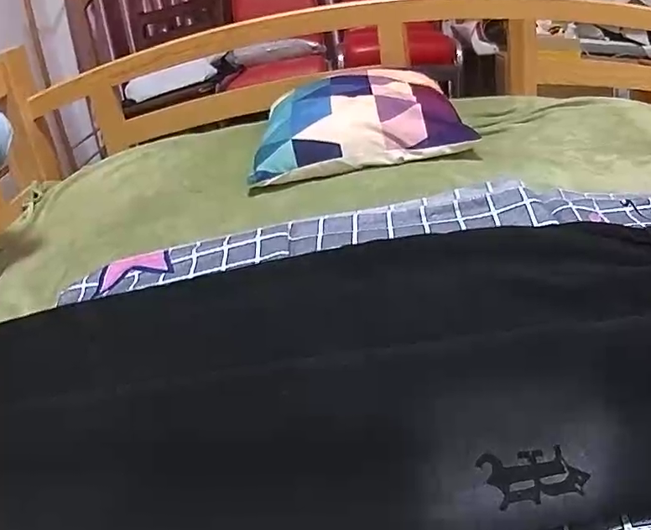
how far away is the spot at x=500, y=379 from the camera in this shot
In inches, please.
14.1 inches
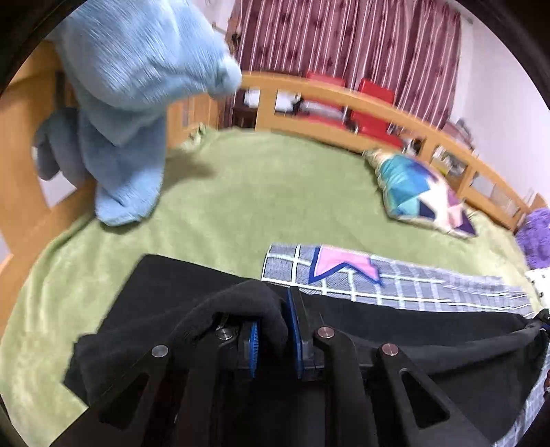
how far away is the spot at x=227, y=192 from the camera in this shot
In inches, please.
16.3 inches
